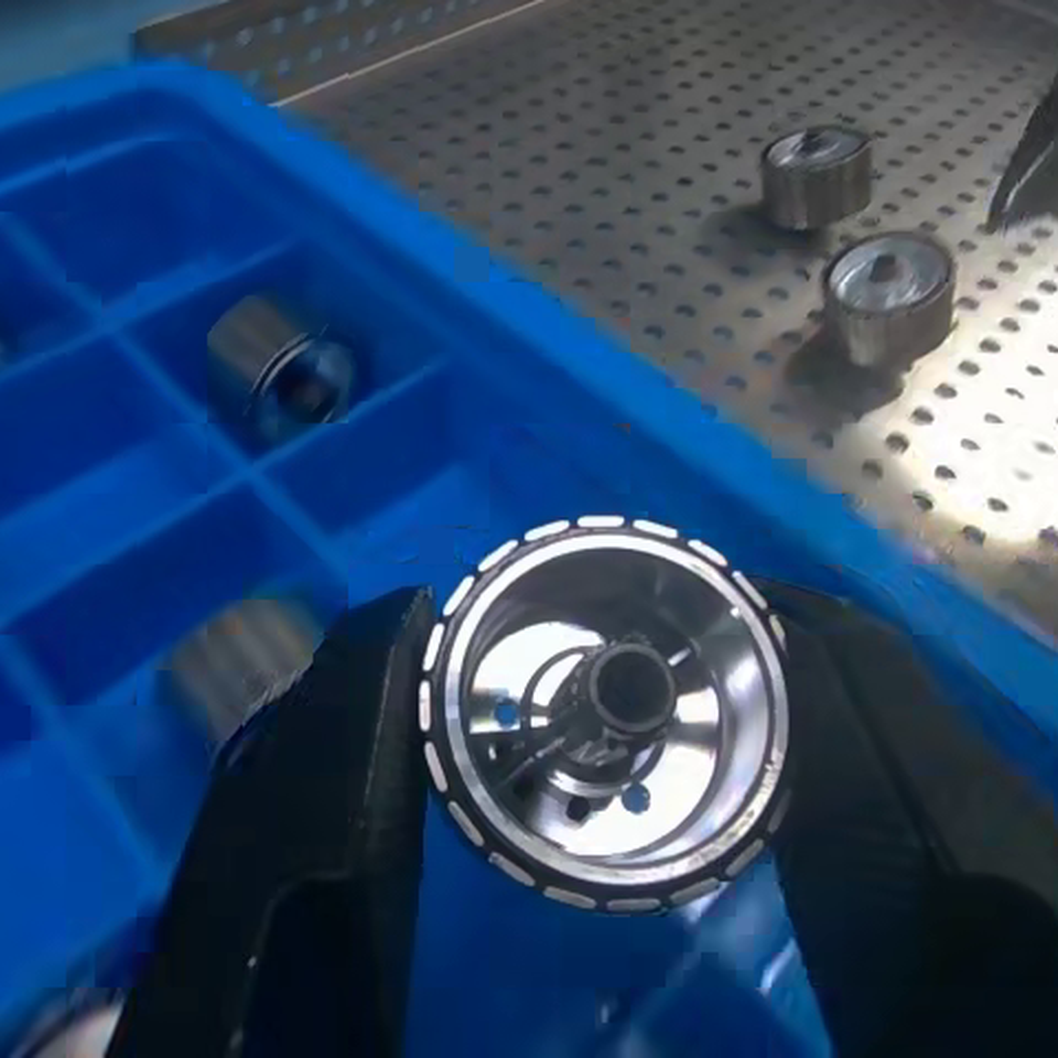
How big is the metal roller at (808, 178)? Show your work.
True span ≈ 3.6 cm
Edge pixels: (763, 178), (871, 178)
Span in pixels = 871 - 763 = 108 px
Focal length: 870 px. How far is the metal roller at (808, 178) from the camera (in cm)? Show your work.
Depth = focal length * true span / span in pixels = 870 * 3.6 / 108 = 29.0 cm
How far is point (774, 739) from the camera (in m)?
0.09
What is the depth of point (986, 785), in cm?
6.7
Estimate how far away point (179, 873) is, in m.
0.07
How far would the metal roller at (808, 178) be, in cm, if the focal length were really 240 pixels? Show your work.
Depth = focal length * true span / span in pixels = 240 * 3.6 / 108 = 8.0 cm
